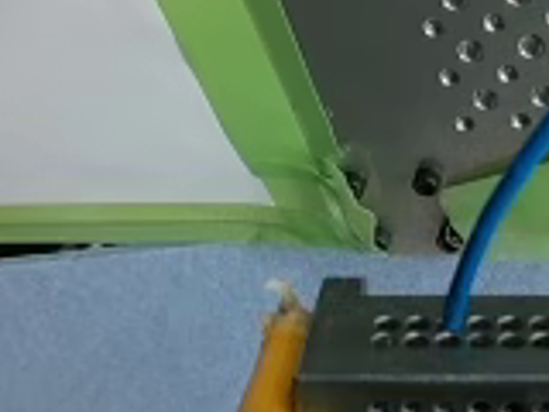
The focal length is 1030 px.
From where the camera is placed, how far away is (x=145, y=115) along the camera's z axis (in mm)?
407

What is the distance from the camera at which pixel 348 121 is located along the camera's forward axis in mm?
373

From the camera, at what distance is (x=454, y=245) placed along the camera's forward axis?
39.5cm

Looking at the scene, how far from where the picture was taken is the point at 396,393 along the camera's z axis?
0.349ft

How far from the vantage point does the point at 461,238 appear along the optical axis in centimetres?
39.0

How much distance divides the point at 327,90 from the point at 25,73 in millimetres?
120

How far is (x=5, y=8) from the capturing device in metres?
0.39

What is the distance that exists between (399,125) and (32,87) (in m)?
0.14

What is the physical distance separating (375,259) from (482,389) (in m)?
0.32

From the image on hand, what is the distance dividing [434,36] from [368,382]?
23.9 cm

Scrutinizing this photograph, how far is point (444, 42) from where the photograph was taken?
33.0 cm

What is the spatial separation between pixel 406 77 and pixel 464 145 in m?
0.04

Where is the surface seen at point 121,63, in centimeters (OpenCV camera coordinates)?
(-5.4, -5.1, 38.9)

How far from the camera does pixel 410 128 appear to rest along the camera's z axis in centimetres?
36.3

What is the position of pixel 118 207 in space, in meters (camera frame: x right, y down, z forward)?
(-0.066, 0.001, 0.464)

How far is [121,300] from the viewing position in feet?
1.62

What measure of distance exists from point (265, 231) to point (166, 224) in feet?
0.15

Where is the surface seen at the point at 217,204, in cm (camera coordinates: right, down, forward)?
(-2.3, -0.1, 43.9)

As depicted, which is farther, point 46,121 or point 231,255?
point 231,255

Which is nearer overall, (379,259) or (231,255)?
(379,259)
